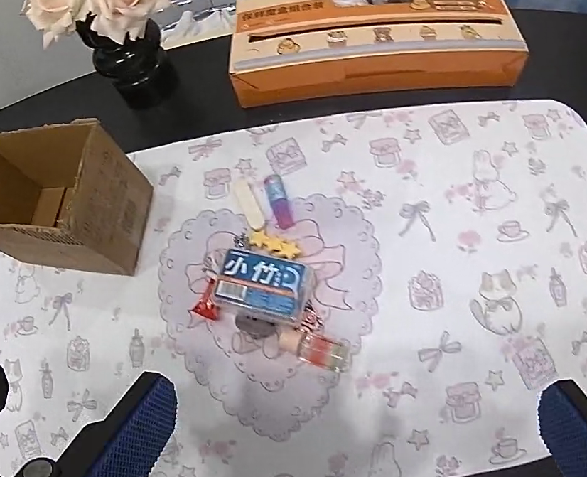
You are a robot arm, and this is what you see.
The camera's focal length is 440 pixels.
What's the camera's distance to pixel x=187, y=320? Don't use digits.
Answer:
forty-three centimetres
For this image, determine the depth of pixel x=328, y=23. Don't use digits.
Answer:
forty-six centimetres
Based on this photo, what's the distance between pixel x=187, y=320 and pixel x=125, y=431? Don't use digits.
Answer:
thirty-five centimetres
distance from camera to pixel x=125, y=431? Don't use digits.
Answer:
nine centimetres
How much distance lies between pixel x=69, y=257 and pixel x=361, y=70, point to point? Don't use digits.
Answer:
thirty-seven centimetres
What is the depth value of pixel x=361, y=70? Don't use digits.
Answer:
forty-six centimetres
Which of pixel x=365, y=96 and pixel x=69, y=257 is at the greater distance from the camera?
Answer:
pixel x=365, y=96
